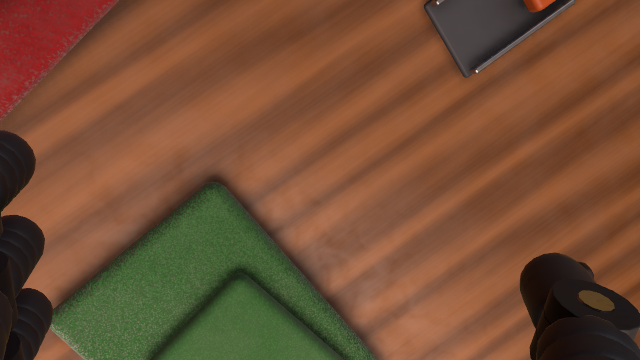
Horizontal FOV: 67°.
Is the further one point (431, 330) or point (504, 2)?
point (431, 330)

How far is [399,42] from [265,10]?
0.14 meters

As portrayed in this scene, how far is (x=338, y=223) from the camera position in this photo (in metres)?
0.52

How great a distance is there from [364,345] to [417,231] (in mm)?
139

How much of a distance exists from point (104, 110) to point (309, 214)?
22.8 centimetres

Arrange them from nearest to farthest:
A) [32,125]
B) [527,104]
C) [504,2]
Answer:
[32,125] → [504,2] → [527,104]

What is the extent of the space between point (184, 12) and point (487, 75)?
12.58 inches

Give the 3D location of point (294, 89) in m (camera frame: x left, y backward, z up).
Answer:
(0.026, -0.489, 0.092)

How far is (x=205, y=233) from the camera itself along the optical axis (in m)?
0.47

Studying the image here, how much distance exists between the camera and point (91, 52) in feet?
1.48

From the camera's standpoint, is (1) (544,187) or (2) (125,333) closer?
(2) (125,333)

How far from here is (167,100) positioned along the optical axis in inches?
18.55

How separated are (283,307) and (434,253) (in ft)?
0.60

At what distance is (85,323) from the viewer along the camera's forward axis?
46.6 centimetres

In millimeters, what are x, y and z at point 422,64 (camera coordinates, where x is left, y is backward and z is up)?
(-108, -507, 121)

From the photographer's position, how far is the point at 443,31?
49.6 cm

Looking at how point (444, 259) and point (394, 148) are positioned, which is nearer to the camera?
point (394, 148)

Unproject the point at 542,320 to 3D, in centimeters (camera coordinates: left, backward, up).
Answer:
(-5.5, -11.8, -3.5)

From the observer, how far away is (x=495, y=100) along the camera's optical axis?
0.53 meters

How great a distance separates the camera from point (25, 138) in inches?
17.96

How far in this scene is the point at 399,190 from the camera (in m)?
0.53

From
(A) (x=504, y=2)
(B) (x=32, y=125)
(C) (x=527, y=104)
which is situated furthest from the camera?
(C) (x=527, y=104)
